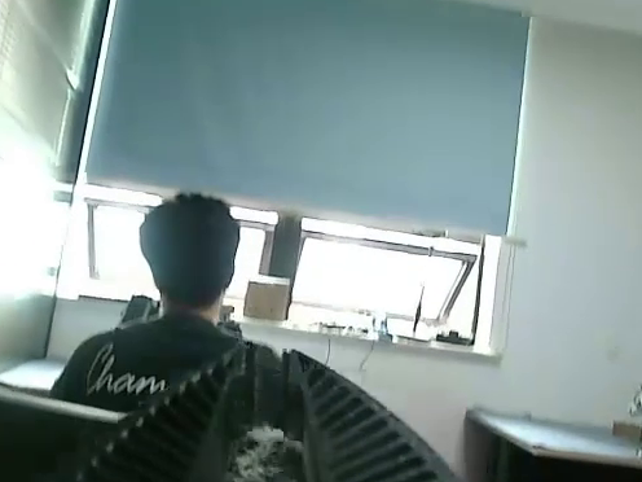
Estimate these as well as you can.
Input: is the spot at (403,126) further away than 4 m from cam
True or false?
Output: False
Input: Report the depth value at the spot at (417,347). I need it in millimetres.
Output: About 2528 mm
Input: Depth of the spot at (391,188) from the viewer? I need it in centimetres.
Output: About 250.0 cm
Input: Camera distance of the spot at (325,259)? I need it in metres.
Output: About 2.536 m
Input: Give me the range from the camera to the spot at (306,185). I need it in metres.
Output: About 2.469 m
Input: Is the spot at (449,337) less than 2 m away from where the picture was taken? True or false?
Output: False
